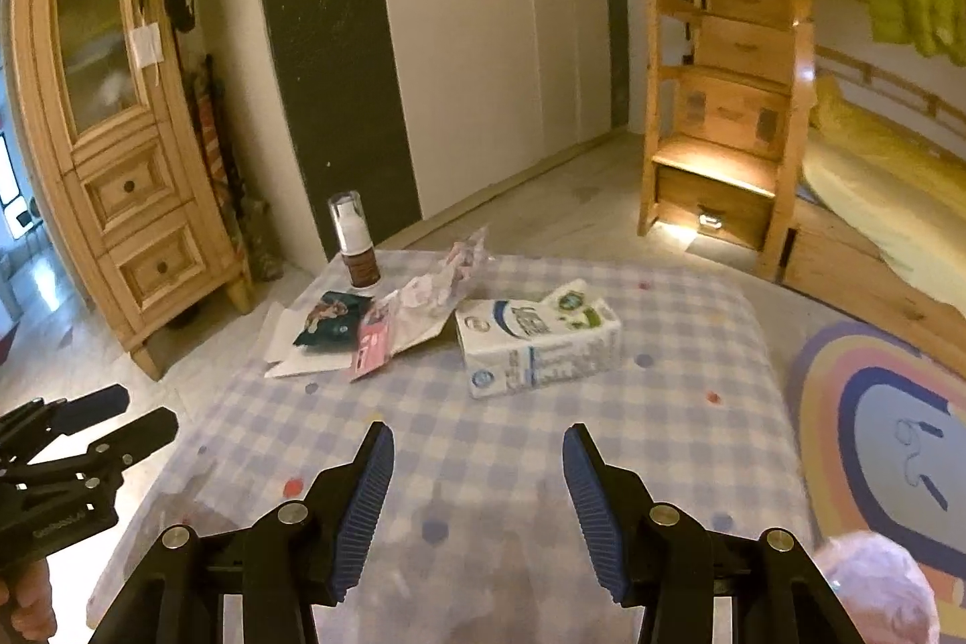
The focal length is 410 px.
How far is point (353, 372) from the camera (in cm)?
30.9
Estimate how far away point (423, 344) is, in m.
0.328
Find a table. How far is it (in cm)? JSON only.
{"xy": [672, 446], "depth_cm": 23.0}
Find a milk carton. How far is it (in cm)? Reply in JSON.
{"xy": [538, 338], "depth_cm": 26.1}
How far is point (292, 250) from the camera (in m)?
1.264
